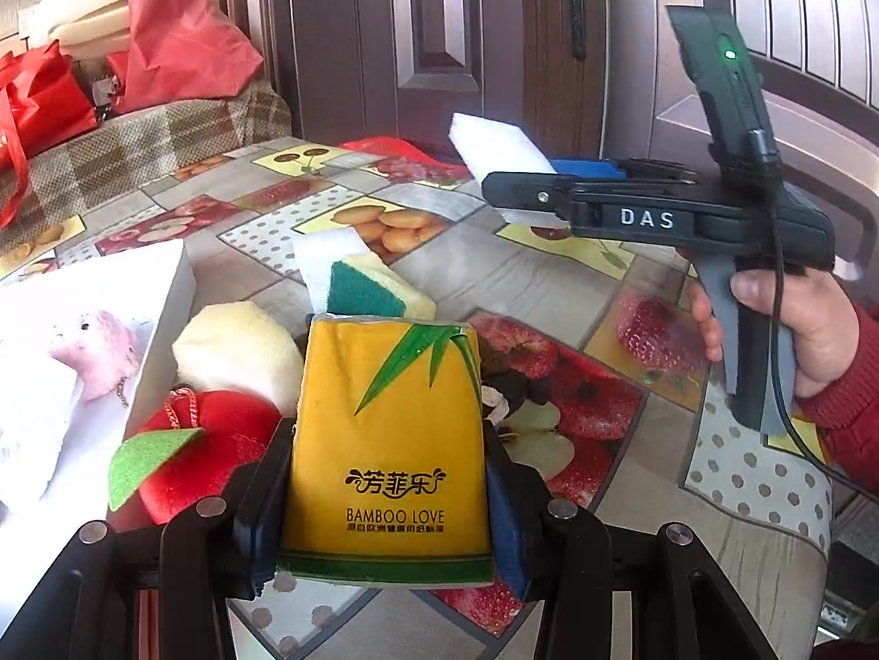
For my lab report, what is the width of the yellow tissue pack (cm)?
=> 4.6
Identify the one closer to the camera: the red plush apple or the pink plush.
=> red plush apple
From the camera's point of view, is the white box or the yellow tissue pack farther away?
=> white box
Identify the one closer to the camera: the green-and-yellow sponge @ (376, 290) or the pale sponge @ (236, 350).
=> pale sponge
